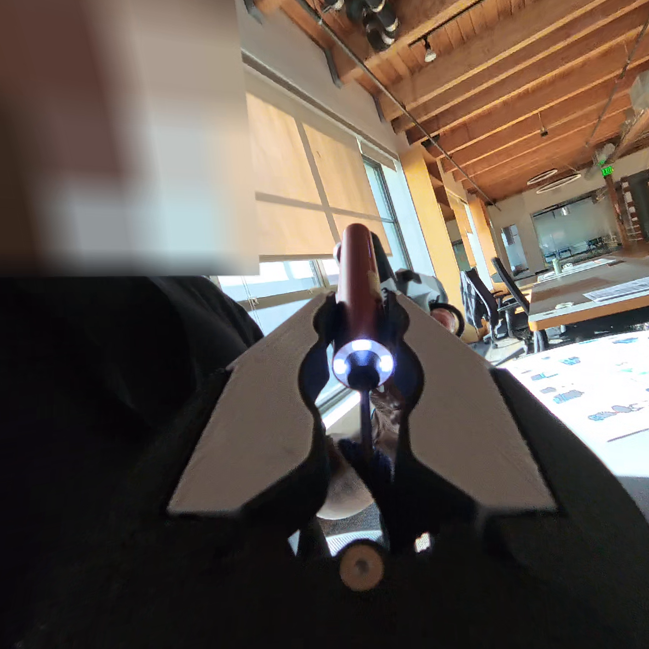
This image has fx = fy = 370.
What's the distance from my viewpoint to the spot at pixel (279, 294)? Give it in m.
2.713 m

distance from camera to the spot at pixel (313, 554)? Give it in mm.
300 mm

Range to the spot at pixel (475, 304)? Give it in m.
3.957 m

